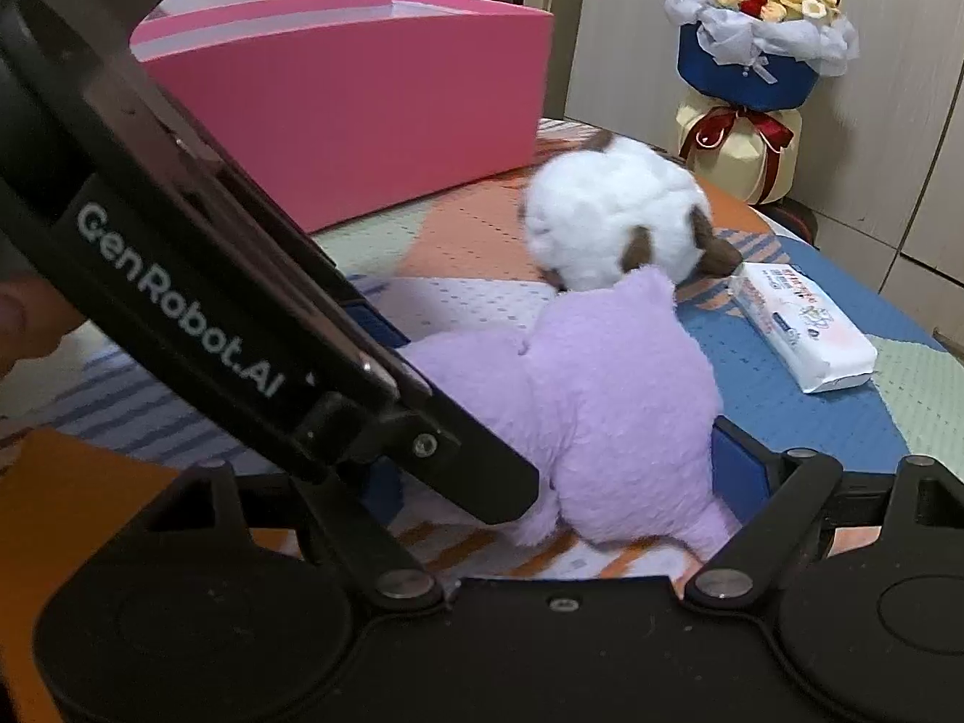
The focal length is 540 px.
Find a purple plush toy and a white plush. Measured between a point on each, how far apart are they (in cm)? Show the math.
Purple plush toy: at (614, 388), depth ≈ 12.6 cm
White plush: at (614, 221), depth ≈ 20.9 cm
Offset in the image plane ≈ 5.3 cm
Depth offset = 20.9 - 12.6 = 8.3 cm
Total distance = √(offset in the image plane² + depth offset²) = √(5.3² + 8.3²) = 9.8 cm
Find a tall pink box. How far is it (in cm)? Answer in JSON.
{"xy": [353, 98], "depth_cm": 24.4}
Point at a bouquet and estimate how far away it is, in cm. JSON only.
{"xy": [759, 33], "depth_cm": 55.3}
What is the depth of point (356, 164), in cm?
26.7
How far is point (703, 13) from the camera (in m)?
0.573
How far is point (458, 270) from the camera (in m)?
0.258
